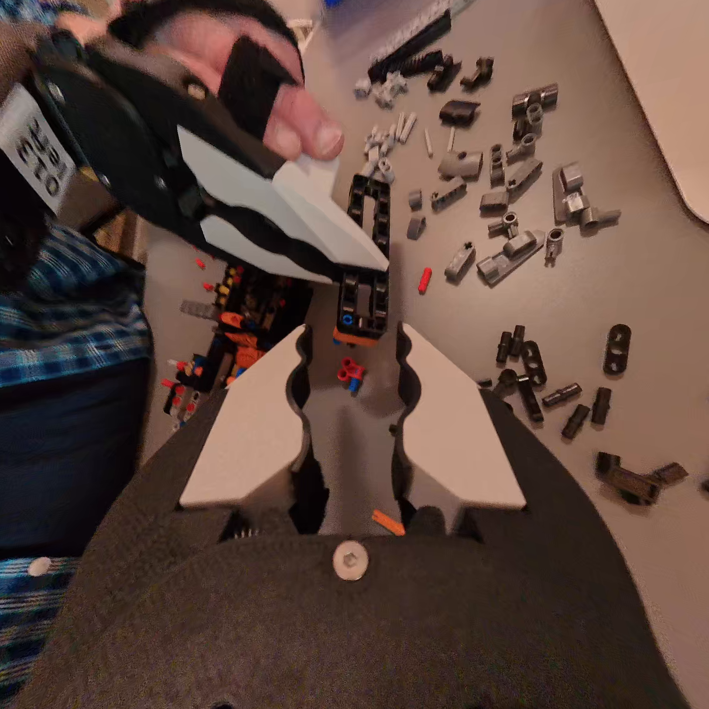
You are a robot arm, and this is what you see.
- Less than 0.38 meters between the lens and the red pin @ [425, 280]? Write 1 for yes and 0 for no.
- 1
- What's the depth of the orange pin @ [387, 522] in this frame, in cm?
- 15.7 centimeters
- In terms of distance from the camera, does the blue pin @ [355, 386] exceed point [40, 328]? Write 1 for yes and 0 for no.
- 0
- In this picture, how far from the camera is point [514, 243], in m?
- 0.164 meters
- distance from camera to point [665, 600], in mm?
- 110 millimeters
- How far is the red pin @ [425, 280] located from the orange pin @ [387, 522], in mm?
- 140 millimeters
